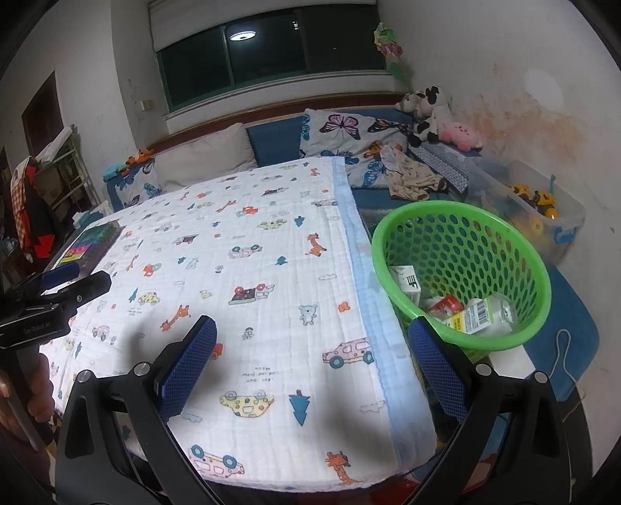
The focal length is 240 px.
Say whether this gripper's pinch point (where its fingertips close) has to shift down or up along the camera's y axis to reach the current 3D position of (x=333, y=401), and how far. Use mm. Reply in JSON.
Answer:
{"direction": "down", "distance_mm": 89}

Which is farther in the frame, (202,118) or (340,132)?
(202,118)

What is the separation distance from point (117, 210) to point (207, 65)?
1475 millimetres

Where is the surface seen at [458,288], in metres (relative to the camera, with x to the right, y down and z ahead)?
(0.296, 0.077, 0.416)

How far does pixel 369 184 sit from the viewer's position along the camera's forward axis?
3.602 feet

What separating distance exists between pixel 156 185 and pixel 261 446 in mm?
1507

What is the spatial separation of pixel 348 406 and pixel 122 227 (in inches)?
28.73

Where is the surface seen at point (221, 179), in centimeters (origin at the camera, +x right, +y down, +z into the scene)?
(-26.5, -20.9, 64.6)

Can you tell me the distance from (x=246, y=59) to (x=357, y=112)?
1.263 meters

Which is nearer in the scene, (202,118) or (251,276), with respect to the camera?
(251,276)

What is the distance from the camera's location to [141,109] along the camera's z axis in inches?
50.77

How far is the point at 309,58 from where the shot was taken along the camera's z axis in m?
1.584

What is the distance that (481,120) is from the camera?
0.811m

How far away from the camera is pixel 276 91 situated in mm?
1644

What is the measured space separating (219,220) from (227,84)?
6.427ft

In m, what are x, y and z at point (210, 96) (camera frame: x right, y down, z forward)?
(-0.923, -1.388, 1.696)

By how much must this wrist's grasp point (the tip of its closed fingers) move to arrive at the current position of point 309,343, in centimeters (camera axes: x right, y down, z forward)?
(-0.4, 5.4, 9.0)

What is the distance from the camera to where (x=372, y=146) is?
3.751 feet

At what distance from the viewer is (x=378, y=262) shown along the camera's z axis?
10.43 inches

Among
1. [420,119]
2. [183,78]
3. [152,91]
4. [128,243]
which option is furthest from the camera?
[183,78]

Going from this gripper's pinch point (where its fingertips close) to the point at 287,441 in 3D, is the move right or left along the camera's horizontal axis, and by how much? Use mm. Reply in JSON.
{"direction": "left", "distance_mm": 21}

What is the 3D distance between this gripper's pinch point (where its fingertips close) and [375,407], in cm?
10.8

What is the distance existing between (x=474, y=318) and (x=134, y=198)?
1.736 meters

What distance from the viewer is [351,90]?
166.6 centimetres

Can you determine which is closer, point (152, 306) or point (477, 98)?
point (152, 306)

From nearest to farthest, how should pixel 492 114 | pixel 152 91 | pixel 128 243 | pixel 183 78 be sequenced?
pixel 128 243 → pixel 492 114 → pixel 152 91 → pixel 183 78

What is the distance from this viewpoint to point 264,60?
156.9cm
